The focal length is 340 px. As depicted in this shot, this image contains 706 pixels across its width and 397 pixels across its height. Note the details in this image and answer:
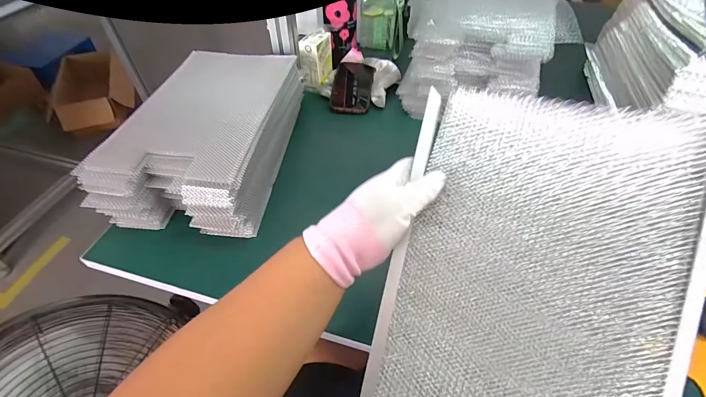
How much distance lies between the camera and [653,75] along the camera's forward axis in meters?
0.539

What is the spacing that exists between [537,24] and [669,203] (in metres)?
0.416

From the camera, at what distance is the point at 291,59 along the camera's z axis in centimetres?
64.7

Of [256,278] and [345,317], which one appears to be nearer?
[256,278]

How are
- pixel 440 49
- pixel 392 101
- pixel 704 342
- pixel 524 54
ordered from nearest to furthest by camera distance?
pixel 704 342 < pixel 524 54 < pixel 440 49 < pixel 392 101

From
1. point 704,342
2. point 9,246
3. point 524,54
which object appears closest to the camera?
point 704,342

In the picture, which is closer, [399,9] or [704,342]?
[704,342]

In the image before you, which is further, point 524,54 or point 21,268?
point 21,268

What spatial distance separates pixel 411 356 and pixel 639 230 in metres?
0.205

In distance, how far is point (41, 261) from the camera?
1.386m

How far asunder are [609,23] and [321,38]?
0.601 metres

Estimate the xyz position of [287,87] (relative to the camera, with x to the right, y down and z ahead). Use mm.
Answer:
(-114, -194, 600)

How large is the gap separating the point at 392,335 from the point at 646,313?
18.9 cm

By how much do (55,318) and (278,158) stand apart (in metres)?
0.490

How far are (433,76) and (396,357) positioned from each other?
1.586 ft

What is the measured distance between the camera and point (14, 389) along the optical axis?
0.547 metres

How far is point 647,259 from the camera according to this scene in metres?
0.256

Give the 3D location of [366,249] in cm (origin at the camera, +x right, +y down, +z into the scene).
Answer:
(1.1, 4.1, 27.7)

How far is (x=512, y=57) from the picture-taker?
1.792 ft

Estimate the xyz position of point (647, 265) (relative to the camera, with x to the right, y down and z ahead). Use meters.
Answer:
(0.220, 0.050, 0.255)

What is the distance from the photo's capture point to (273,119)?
544 millimetres

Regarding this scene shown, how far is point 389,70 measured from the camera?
0.728 m

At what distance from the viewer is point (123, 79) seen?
1.815 m
